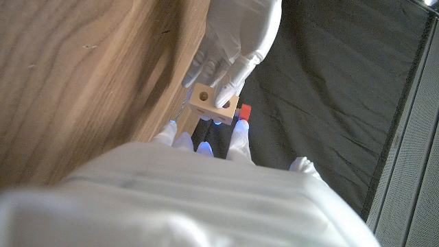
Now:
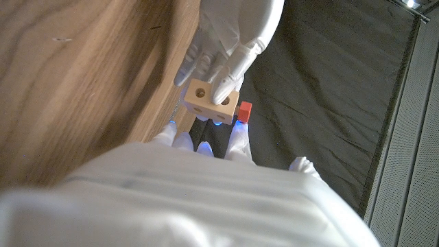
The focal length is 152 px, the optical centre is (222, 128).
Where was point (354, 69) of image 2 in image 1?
[362, 68]
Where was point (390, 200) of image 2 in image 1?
[398, 203]
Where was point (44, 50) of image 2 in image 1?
[76, 56]
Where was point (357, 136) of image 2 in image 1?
[362, 136]
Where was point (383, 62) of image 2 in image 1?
[393, 61]
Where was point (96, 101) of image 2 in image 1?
[114, 98]
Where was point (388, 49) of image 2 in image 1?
[399, 47]
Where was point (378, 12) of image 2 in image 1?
[390, 10]
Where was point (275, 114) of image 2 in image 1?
[279, 112]
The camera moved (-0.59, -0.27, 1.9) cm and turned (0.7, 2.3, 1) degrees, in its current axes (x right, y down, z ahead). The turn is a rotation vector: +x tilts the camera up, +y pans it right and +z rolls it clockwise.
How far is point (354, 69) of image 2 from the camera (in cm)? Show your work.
In image 1: (362, 68)
Lens distortion: small, but non-square pixels can throw off triangulation
Depth ~ 73.9 cm
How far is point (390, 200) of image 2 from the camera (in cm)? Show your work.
In image 1: (398, 203)
Lens distortion: small, but non-square pixels can throw off triangulation
Depth ~ 114.8 cm
